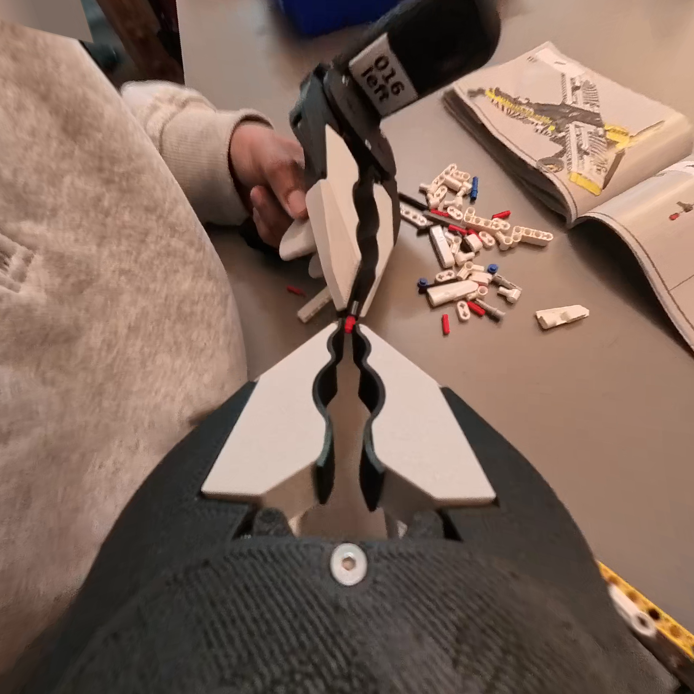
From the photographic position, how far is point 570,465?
0.663ft

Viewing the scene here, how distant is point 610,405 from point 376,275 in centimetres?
19.3

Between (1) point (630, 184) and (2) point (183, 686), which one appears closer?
(2) point (183, 686)

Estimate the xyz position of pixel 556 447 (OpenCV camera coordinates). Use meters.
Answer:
(0.144, 0.069, 0.206)

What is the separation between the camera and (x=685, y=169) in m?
0.236

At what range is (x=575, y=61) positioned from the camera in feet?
1.048

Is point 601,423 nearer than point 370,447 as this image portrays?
No

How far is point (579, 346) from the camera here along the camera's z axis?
8.93 inches

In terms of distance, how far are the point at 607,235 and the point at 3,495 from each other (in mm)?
397

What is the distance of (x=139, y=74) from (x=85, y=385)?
2.210 metres

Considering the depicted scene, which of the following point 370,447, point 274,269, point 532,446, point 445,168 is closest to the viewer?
point 370,447

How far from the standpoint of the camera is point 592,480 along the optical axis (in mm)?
198

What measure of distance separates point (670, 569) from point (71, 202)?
0.388 metres

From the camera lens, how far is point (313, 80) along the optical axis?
0.172m

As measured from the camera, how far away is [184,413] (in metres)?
0.185

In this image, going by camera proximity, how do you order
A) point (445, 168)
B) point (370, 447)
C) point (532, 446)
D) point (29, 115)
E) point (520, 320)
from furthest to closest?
point (445, 168) > point (520, 320) > point (532, 446) > point (29, 115) > point (370, 447)

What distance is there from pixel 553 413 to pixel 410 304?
0.129 meters

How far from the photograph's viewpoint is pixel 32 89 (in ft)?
0.468

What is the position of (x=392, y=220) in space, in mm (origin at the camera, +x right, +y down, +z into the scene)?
(30, -83, 203)

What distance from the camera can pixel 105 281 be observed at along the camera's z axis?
0.531 ft

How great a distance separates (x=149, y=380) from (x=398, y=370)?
0.151 metres

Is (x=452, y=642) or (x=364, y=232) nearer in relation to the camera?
(x=452, y=642)

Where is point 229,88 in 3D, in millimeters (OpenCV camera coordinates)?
(-130, -288, 350)
